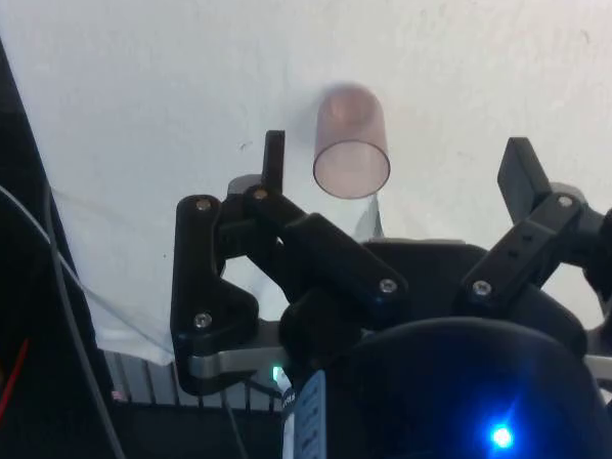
Of the surface at <141, 249> and the surface at <461, 51>, nearest the camera position is the surface at <461, 51>.
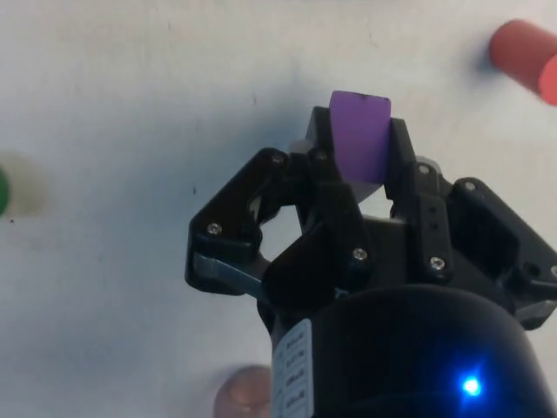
Of the surface at <389, 397> and the surface at <134, 83>, nearest the camera position is the surface at <389, 397>.
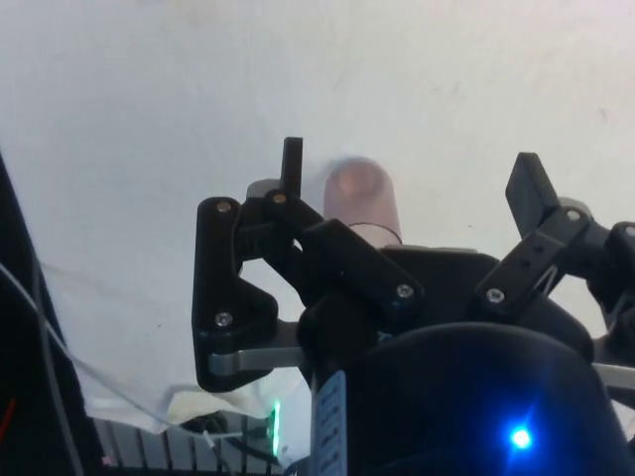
Of the surface at <216, 185> and the surface at <178, 62>, nearest the camera position is the surface at <178, 62>.
